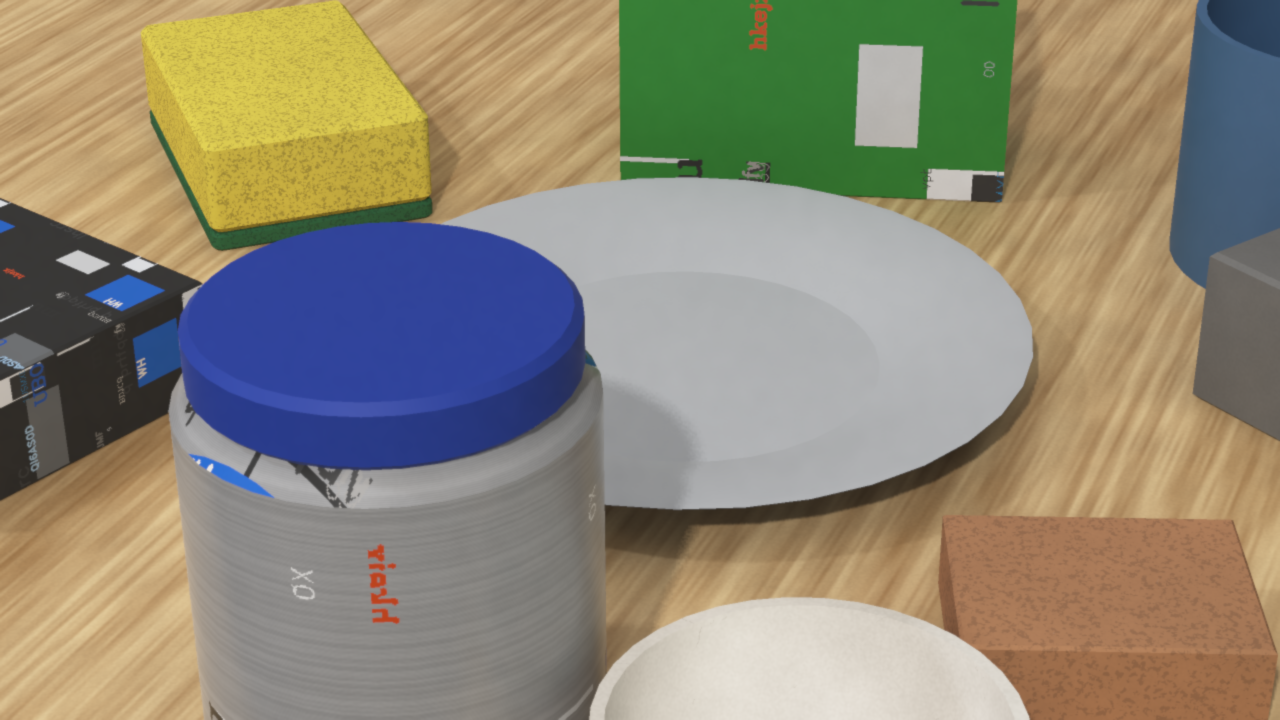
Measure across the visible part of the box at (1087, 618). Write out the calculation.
Actual size ≈ 7.3 cm
Edge pixels: (942, 616), (1266, 621)
Size in the image = √((1266 − 942)² + (621 − 616)²) = 324 px
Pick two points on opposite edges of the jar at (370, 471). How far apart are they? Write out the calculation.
Actual size ≈ 8.5 cm
Edge pixels: (176, 474), (603, 469)
Size in the image = √((603 − 176)² + (474 − 469)²) = 427 px
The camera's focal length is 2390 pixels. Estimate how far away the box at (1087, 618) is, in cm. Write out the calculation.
Distance = focal length × actual size / size in the image = 2390 × 7.3 / 324 = 53.8 cm
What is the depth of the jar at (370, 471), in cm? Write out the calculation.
Distance = focal length × actual size / size in the image = 2390 × 8.5 / 427 = 47.6 cm
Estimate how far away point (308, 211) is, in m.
0.751
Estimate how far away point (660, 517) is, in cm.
61.3
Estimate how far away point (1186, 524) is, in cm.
57.0
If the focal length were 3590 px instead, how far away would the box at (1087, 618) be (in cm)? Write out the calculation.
Distance = focal length × actual size / size in the image = 3590 × 7.3 / 324 = 80.9 cm
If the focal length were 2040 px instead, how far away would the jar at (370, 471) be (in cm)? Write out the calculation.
Distance = focal length × actual size / size in the image = 2040 × 8.5 / 427 = 40.6 cm
